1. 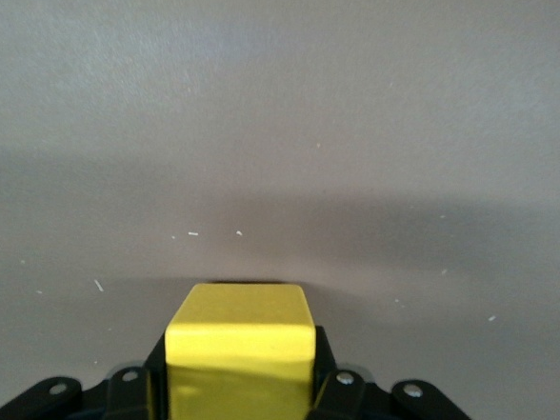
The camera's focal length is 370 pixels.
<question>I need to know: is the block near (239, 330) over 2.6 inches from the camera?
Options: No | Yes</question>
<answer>Yes</answer>
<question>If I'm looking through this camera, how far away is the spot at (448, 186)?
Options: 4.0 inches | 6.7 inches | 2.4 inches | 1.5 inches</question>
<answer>6.7 inches</answer>
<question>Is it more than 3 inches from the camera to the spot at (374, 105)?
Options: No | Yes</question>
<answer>Yes</answer>
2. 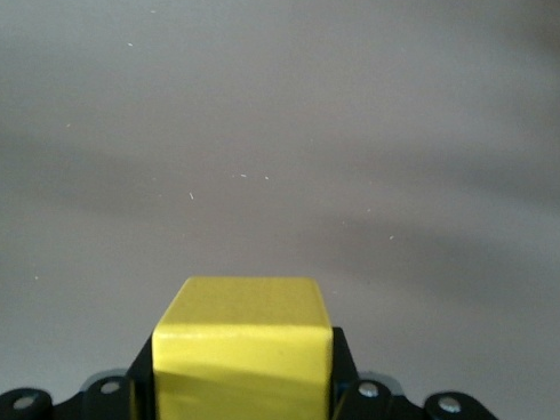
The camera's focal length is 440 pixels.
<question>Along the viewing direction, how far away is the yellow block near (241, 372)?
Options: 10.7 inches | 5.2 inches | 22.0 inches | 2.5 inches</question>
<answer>5.2 inches</answer>
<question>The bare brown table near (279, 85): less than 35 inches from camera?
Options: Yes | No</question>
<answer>Yes</answer>
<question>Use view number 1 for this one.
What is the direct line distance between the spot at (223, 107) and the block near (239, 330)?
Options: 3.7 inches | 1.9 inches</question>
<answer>3.7 inches</answer>
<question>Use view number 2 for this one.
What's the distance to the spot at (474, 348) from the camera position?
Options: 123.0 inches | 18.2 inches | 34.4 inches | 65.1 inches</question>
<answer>18.2 inches</answer>
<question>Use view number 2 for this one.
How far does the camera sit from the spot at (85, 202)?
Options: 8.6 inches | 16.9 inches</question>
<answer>16.9 inches</answer>
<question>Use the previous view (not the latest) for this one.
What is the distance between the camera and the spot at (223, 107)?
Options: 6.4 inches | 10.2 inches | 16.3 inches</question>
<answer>6.4 inches</answer>
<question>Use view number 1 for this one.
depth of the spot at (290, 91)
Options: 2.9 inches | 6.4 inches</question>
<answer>6.4 inches</answer>
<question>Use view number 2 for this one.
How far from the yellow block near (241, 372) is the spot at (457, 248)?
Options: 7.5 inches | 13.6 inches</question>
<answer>13.6 inches</answer>
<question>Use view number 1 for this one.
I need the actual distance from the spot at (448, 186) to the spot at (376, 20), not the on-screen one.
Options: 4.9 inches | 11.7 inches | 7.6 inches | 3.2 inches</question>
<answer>3.2 inches</answer>
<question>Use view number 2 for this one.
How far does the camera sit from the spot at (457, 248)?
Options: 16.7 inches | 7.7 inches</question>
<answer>16.7 inches</answer>
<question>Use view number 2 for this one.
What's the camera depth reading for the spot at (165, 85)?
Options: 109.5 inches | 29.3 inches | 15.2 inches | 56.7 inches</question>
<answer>15.2 inches</answer>
